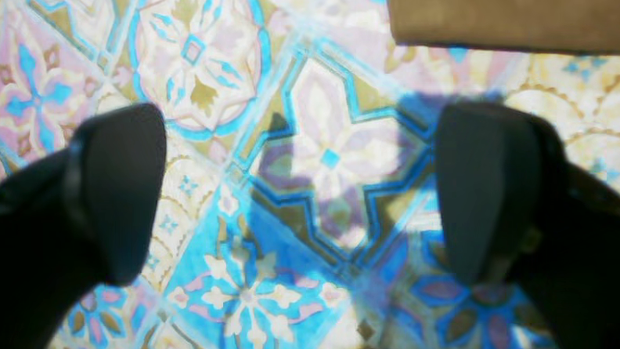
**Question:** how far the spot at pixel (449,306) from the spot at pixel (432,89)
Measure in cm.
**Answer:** Approx. 9.7 cm.

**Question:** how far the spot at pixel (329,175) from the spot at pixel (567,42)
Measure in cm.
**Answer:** Approx. 11.0 cm.

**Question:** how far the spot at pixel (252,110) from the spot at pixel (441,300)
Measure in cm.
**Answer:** Approx. 12.6 cm.

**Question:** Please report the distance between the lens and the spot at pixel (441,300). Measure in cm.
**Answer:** Approx. 19.3 cm.

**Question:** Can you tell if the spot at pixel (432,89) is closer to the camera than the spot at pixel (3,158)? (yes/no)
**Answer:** Yes.

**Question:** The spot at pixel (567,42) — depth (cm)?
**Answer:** Approx. 15.2 cm.

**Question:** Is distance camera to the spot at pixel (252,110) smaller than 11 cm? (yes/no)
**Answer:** No.

